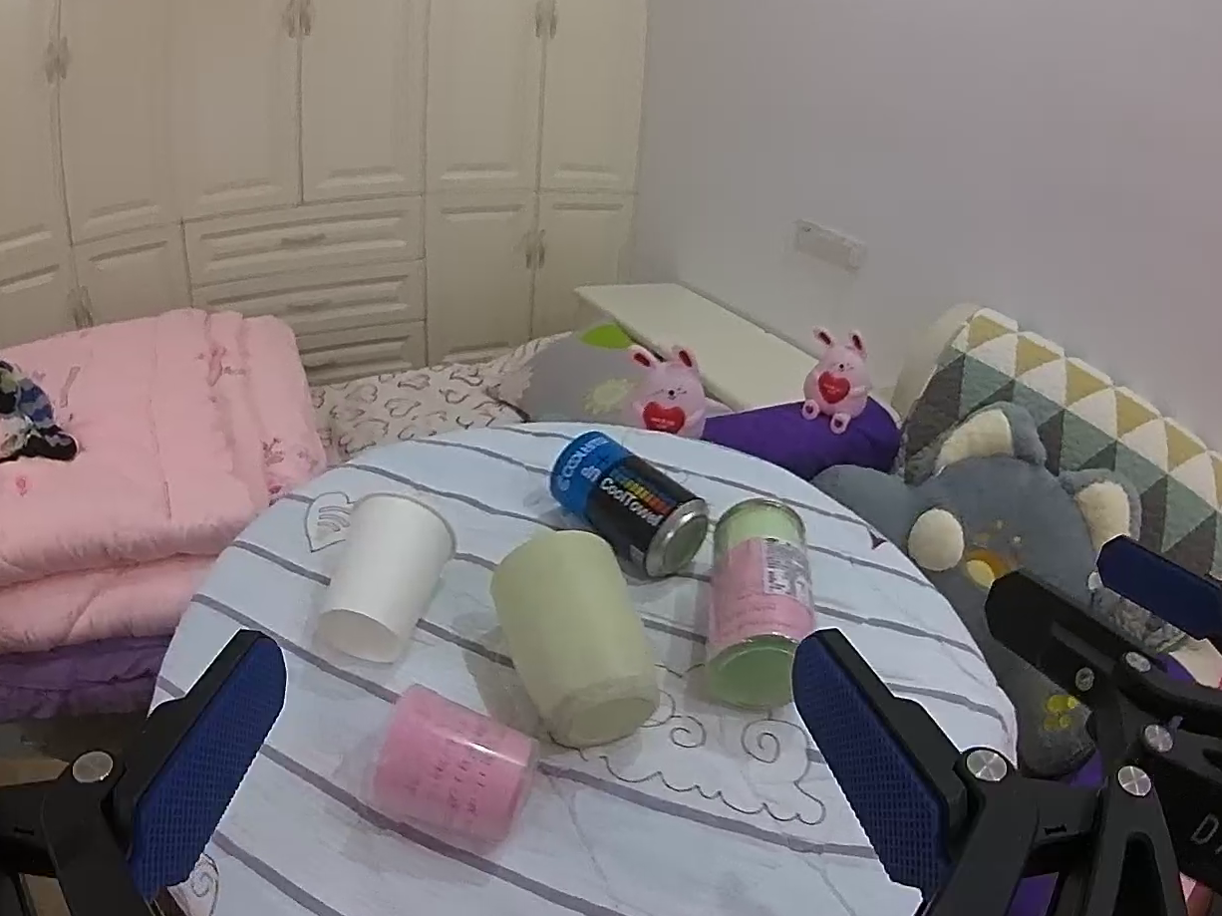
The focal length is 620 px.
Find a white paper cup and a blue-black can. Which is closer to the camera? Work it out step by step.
White paper cup: pixel (396, 550), depth ≈ 35.2 cm
Blue-black can: pixel (650, 518), depth ≈ 40.3 cm
Comparison: 35.2 < 40.3
Closer: white paper cup
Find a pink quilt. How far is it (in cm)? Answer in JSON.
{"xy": [52, 559], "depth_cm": 63.4}
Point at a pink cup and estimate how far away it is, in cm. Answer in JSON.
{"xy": [451, 770], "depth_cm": 23.8}
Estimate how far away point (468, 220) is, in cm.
195.2
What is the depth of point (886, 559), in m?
0.442
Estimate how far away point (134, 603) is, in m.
0.699
